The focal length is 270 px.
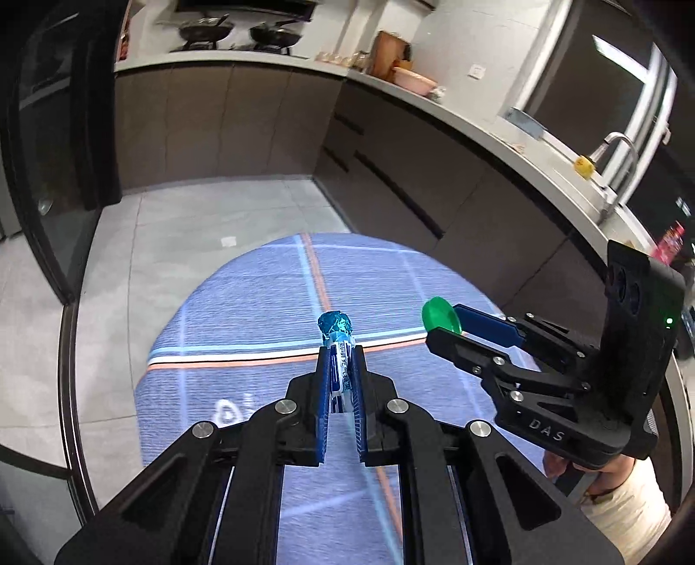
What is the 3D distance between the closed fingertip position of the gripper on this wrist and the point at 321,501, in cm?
15.5

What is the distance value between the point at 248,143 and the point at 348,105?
0.590 metres

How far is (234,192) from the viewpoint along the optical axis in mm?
1349

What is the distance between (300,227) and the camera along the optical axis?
1323mm

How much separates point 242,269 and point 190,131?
1262mm

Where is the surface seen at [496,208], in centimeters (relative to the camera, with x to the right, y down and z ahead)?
(48.1, -25.8, 69.6)

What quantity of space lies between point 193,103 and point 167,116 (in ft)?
0.484

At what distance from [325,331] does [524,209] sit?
2.522 ft

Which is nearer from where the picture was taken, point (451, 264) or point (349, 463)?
point (349, 463)

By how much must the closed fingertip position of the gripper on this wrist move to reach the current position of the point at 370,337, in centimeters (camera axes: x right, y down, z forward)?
(3.5, 2.0, 18.1)

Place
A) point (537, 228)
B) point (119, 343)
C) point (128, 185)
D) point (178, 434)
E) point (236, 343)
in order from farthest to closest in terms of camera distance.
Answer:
point (128, 185) → point (119, 343) → point (537, 228) → point (236, 343) → point (178, 434)

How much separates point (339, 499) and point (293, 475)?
4.6 centimetres

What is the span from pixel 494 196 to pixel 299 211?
3.323ft

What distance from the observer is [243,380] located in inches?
9.14

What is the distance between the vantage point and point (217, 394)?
21.4 centimetres

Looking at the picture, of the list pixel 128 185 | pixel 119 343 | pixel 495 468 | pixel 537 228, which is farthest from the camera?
pixel 128 185

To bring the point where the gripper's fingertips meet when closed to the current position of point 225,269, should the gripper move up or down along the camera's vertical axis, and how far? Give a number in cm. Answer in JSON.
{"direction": "up", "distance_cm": 6.2}

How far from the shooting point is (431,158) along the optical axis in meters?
0.864

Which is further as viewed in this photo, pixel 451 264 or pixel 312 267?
pixel 451 264

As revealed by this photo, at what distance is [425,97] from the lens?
1.253m

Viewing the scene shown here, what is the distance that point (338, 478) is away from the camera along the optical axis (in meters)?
0.197

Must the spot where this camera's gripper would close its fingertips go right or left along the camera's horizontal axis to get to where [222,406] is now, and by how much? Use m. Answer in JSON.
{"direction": "left", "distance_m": 0.107}

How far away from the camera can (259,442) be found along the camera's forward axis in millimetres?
61

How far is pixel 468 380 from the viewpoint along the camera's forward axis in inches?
12.28

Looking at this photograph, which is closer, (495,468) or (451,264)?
(495,468)

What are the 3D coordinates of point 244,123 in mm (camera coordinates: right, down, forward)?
(-517, -900, 1156)

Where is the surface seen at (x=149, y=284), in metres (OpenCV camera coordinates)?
(-0.739, -0.028, 0.837)
